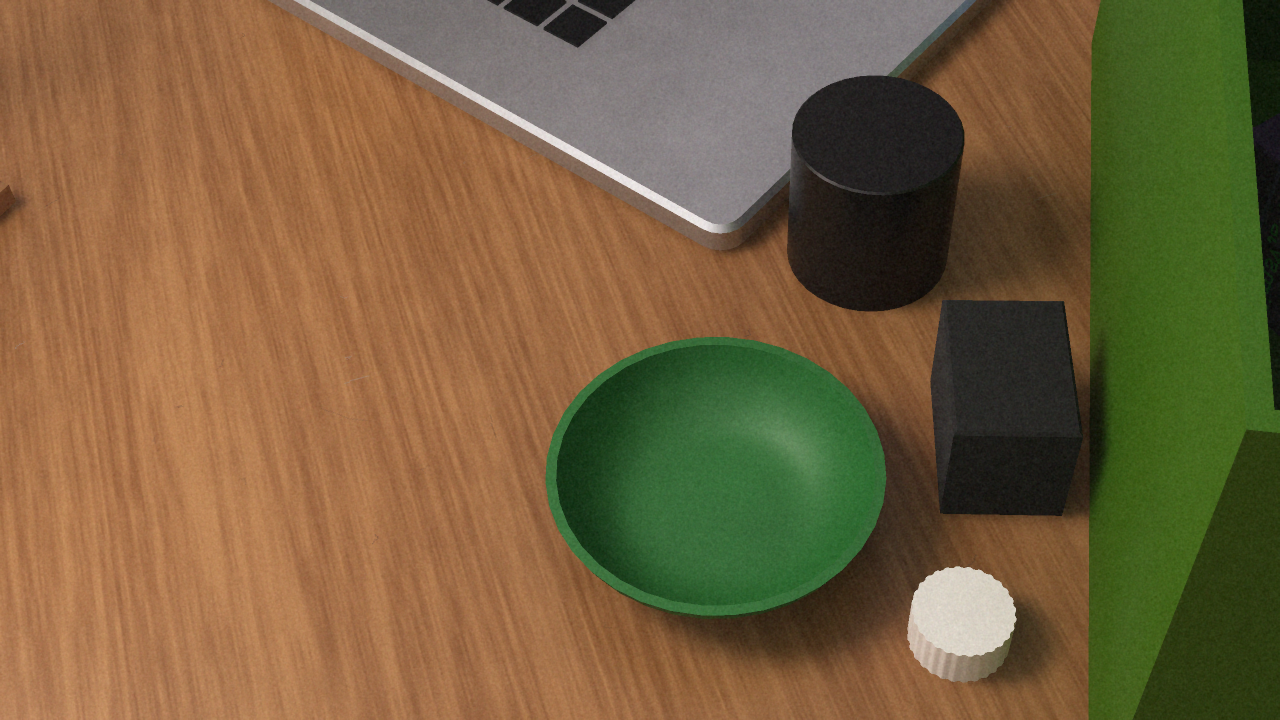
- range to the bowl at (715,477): 0.504 m
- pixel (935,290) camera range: 0.551 m
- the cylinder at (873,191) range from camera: 0.505 m
